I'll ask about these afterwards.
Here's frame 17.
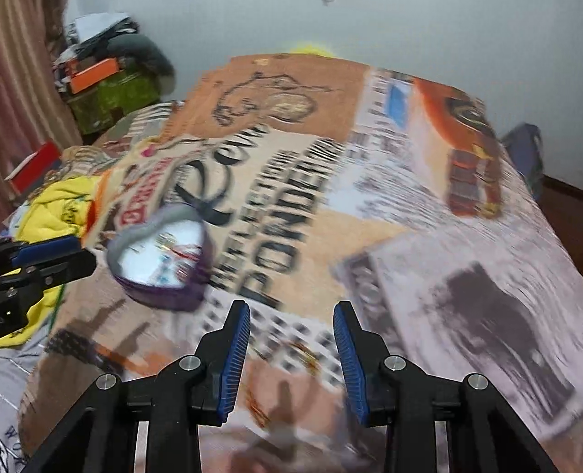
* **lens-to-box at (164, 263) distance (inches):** 9.0
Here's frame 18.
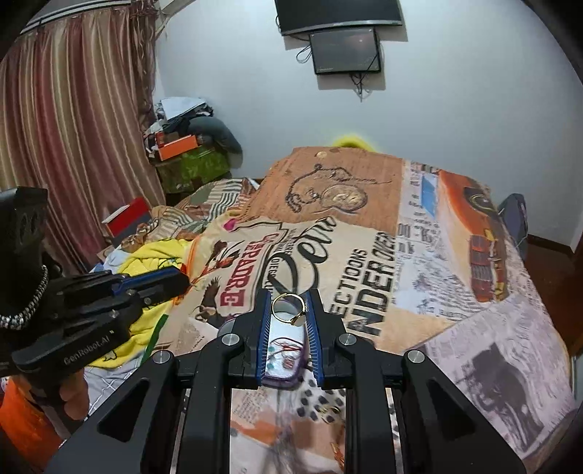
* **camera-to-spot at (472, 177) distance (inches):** 39.4
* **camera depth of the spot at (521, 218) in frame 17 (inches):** 12.6
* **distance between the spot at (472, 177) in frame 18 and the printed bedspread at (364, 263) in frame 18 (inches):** 52.7
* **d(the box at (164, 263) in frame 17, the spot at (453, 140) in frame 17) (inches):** 21.9
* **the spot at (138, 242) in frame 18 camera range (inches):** 31.4
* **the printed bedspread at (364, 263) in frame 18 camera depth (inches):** 12.6
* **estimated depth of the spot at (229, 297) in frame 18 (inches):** 12.2
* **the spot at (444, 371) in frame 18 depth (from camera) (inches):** 7.0
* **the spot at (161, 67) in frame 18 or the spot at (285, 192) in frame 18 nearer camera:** spot at (285, 192) in frame 18
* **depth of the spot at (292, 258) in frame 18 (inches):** 13.6
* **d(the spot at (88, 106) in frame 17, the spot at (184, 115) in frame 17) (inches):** 49.0
